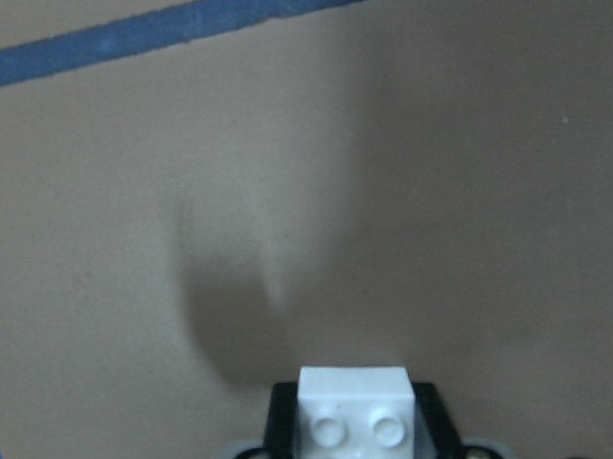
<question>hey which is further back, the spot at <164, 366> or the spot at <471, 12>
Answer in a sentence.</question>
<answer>Of the spot at <164, 366> and the spot at <471, 12>, the more distant from the viewpoint is the spot at <164, 366>.</answer>
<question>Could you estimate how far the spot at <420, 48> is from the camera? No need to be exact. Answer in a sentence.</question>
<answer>The estimated depth of the spot at <420, 48> from the camera is 147 millimetres.</answer>
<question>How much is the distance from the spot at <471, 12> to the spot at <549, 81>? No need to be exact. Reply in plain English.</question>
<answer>Straight-line distance, the spot at <471, 12> to the spot at <549, 81>: 30 millimetres.</answer>
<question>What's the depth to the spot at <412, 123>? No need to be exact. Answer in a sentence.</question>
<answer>From where the picture was taken, the spot at <412, 123> is about 150 millimetres away.</answer>
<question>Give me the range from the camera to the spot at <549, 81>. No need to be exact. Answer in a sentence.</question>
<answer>The spot at <549, 81> lies at roughly 146 millimetres from the camera.</answer>
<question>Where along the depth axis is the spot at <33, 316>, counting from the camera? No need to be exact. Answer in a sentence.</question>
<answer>Relative to the camera, the spot at <33, 316> sits at a depth of 167 millimetres.</answer>
